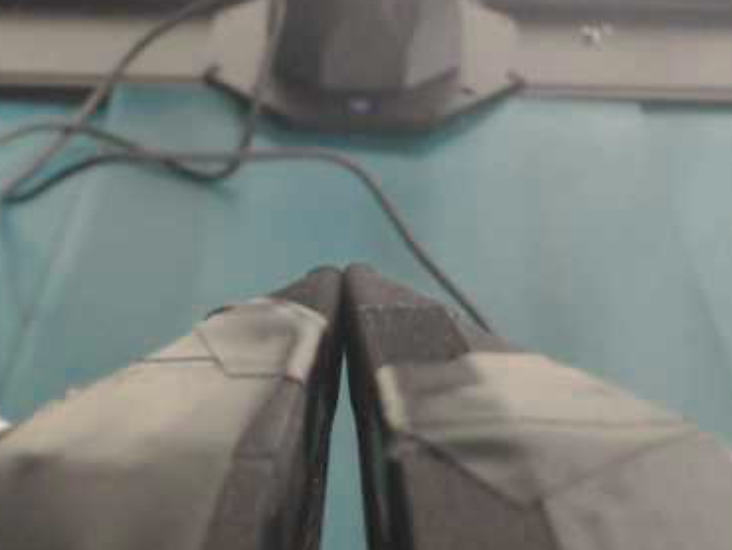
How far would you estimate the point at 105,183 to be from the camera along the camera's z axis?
72.0 centimetres

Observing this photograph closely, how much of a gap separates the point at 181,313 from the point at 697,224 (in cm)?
29.0

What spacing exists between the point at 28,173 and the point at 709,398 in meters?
0.40

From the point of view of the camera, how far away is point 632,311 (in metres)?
0.63

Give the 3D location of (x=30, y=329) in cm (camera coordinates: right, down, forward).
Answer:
(-16.2, 2.6, 61.0)

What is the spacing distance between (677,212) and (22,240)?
0.36 metres

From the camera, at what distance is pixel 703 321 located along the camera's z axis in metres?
0.63

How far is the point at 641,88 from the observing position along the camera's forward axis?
0.82 m

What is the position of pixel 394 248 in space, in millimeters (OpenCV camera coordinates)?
(15, -14, 674)

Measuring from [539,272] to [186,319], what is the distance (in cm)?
18.4

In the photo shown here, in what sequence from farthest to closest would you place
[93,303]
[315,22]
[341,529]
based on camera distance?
[315,22] > [93,303] > [341,529]

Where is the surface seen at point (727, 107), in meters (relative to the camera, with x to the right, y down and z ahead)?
(0.233, -0.108, 0.812)

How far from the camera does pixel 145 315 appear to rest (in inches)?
24.46

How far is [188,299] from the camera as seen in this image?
63.3cm

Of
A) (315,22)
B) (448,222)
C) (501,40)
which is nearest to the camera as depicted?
(448,222)

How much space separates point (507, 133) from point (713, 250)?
0.16 m

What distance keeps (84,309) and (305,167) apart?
175 mm

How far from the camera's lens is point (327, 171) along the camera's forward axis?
735mm

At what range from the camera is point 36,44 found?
865mm

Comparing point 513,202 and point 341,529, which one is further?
point 513,202

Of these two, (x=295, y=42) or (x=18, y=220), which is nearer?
(x=18, y=220)

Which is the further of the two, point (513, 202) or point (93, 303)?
point (513, 202)

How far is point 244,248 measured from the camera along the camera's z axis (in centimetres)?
67.1
